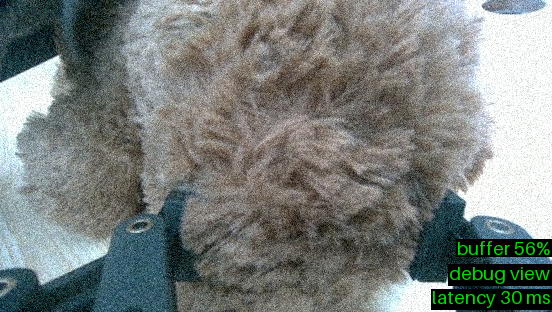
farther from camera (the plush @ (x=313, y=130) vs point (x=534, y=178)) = point (x=534, y=178)
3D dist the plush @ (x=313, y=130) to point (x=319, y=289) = 4.2 cm
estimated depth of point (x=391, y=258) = 7.5 cm
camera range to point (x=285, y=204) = 6.7 cm
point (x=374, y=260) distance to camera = 7.4 cm
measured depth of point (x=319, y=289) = 7.5 cm
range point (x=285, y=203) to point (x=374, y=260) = 2.9 cm
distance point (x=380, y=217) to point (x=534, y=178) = 12.3 cm
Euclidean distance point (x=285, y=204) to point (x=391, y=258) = 3.3 cm
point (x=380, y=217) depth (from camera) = 6.8 cm
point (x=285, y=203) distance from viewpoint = 6.7 cm
